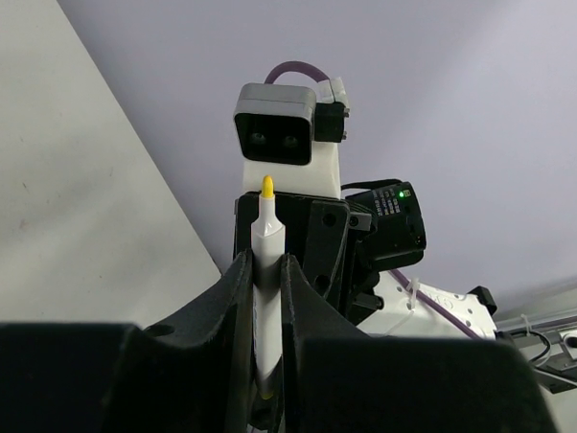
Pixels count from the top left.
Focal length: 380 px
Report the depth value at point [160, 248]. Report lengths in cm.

The depth is 61.3 centimeters.

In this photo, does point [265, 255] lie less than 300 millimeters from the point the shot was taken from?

Yes

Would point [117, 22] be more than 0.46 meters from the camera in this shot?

Yes

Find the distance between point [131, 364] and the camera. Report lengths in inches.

1.5 inches.

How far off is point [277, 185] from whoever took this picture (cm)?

The camera is 22.4 centimeters from point [277, 185].

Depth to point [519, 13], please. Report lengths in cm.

57.5 centimeters or so.

